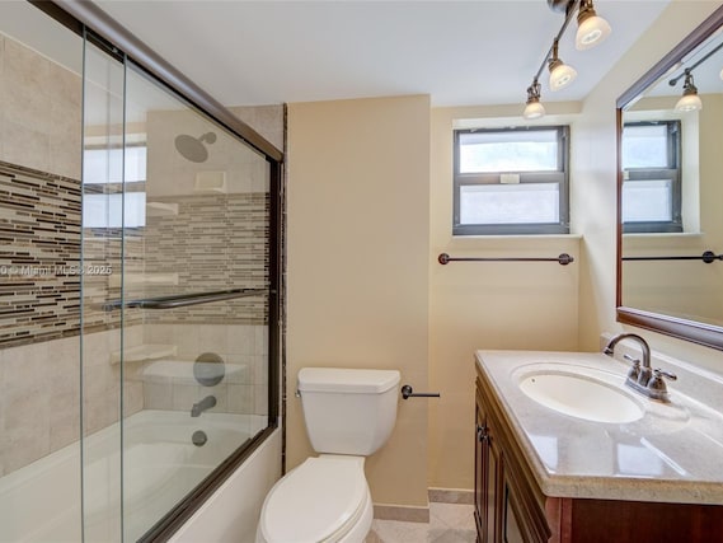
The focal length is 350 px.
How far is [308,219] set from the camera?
6.16 ft

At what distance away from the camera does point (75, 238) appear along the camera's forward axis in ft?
5.00

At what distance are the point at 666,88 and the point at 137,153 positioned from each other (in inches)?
74.1

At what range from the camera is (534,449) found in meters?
0.79

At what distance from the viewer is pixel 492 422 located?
48.4 inches

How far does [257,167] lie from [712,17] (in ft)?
5.71

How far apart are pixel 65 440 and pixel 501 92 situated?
2548 mm

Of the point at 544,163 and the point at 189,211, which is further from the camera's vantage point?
the point at 544,163

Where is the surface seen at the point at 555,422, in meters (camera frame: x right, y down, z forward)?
(0.49, 0.38, 0.90)

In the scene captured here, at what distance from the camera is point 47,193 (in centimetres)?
143

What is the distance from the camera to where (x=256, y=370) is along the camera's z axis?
6.10 ft

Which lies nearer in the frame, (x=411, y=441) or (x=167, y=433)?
(x=167, y=433)

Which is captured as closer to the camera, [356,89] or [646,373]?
[646,373]

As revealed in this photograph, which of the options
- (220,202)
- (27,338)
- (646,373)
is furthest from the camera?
(220,202)

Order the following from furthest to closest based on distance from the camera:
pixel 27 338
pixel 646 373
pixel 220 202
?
pixel 220 202 > pixel 27 338 > pixel 646 373

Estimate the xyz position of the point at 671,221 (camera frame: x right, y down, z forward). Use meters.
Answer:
(1.05, -0.17, 1.21)

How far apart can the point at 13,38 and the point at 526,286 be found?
2.48 metres

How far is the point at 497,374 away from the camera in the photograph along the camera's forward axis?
4.16 ft

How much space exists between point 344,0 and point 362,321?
4.40 feet

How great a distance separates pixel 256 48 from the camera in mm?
1437

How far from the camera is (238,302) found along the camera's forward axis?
1783 millimetres

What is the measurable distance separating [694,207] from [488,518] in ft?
4.07

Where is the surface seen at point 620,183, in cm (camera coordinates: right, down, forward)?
(105, -36, 146)
